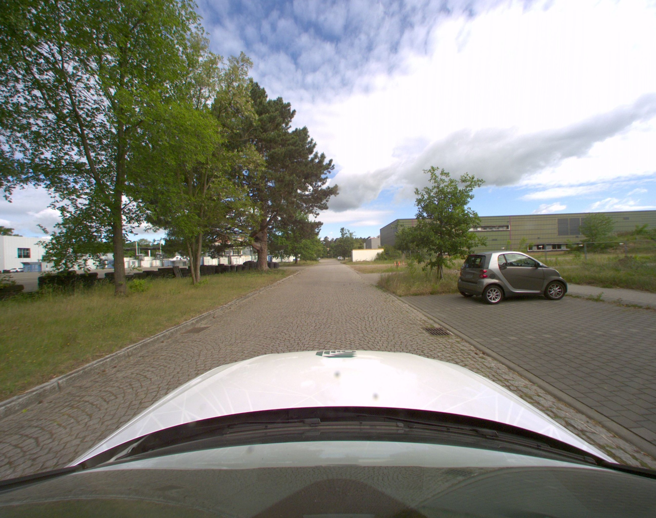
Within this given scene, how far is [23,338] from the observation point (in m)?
4.42

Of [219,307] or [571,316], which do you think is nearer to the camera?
[571,316]

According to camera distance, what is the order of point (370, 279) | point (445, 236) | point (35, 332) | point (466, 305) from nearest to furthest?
1. point (35, 332)
2. point (466, 305)
3. point (445, 236)
4. point (370, 279)

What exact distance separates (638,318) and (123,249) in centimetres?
1435

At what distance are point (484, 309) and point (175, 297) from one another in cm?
1040

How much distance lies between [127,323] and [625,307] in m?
11.5

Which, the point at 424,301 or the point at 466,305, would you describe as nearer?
the point at 466,305

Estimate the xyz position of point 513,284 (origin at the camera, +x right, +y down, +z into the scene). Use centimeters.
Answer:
(541, 78, 732)

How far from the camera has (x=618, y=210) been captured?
6295 centimetres

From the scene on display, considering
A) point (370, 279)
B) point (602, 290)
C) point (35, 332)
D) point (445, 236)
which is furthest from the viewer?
point (370, 279)

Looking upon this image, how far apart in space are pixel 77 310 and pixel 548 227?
3306 inches

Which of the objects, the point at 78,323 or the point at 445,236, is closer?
the point at 78,323

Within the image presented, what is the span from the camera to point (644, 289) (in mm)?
7690

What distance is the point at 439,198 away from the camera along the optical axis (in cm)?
1164

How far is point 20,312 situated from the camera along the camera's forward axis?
696 cm

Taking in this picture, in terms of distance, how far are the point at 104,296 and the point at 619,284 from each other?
58.8 ft

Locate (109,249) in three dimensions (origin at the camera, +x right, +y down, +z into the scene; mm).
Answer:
(-8501, -303, 9360)

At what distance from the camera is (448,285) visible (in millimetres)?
9884

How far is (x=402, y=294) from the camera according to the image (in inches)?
387

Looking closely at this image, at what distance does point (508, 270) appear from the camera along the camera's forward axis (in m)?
7.34

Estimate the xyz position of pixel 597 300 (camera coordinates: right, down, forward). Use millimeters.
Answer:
(7378, 1174, 6843)

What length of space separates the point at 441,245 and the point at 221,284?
36.8ft

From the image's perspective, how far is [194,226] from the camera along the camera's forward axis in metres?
10.2
